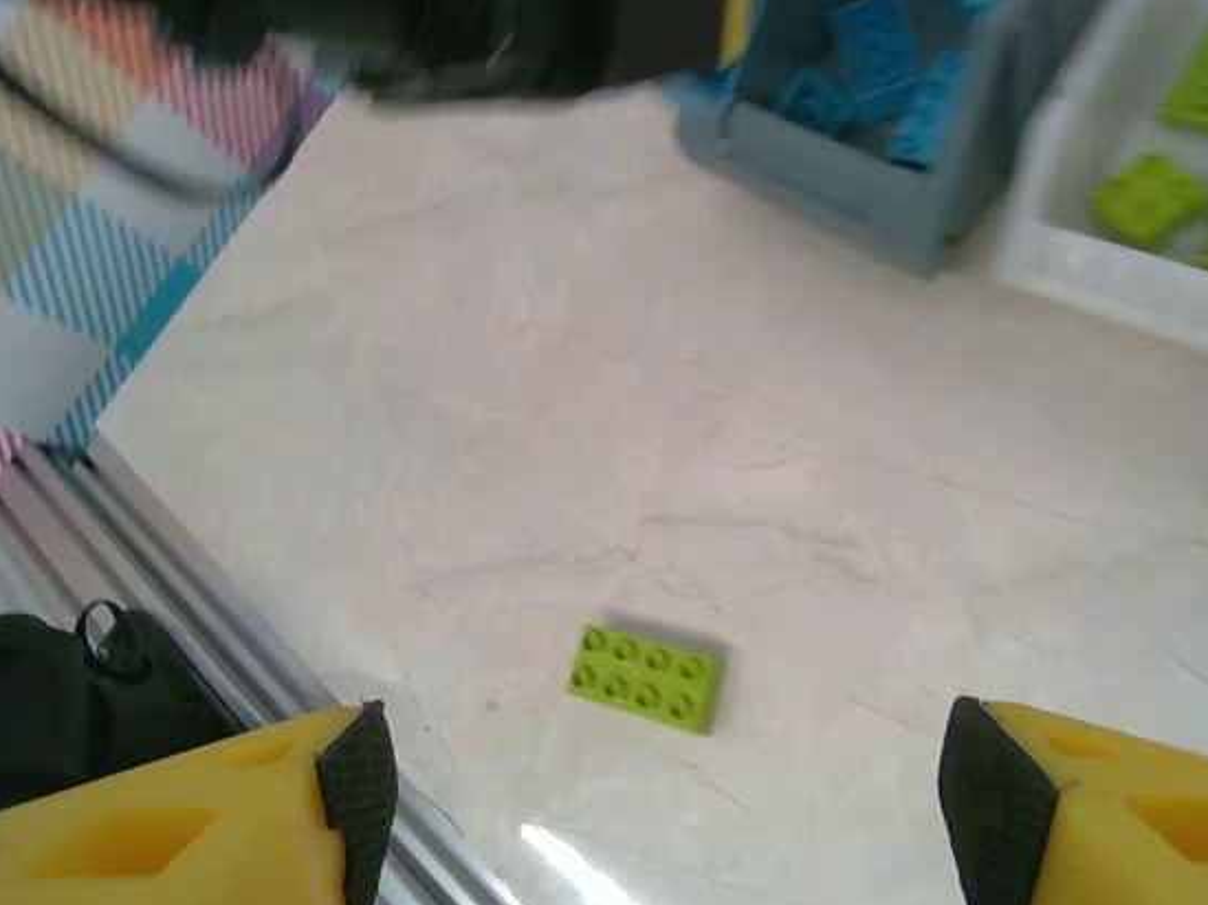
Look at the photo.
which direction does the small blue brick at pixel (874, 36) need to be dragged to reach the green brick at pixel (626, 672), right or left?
left
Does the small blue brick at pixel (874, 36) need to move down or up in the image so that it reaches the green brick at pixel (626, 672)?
down
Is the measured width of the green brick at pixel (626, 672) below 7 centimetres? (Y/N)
Y
